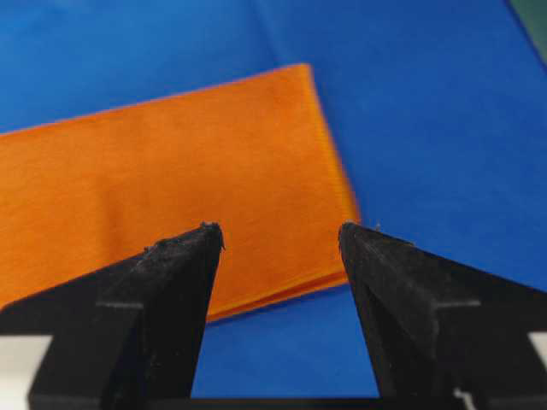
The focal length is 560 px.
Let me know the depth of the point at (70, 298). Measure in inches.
3.5 in
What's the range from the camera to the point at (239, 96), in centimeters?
36.3 cm
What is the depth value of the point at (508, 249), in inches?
12.7 in
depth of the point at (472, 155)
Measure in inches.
13.8 in
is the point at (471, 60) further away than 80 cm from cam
Nope
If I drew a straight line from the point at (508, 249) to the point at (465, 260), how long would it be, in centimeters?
2.7 cm
